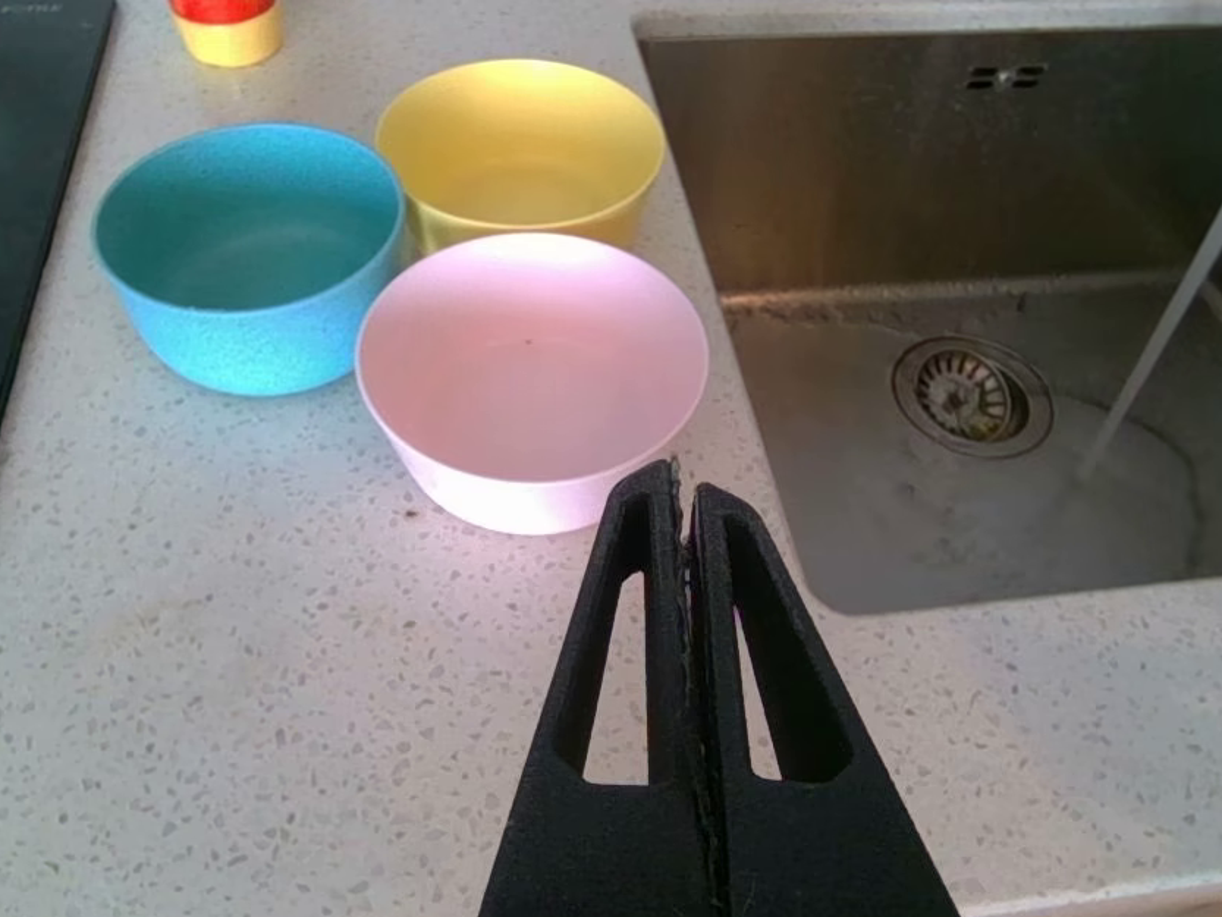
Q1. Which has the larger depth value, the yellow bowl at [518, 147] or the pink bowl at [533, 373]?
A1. The yellow bowl is more distant.

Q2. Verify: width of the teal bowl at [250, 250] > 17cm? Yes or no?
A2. no

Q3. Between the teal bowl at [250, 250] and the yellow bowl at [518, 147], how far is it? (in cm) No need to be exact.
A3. roughly 13cm

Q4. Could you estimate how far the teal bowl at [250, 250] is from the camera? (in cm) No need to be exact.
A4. 41cm, roughly.

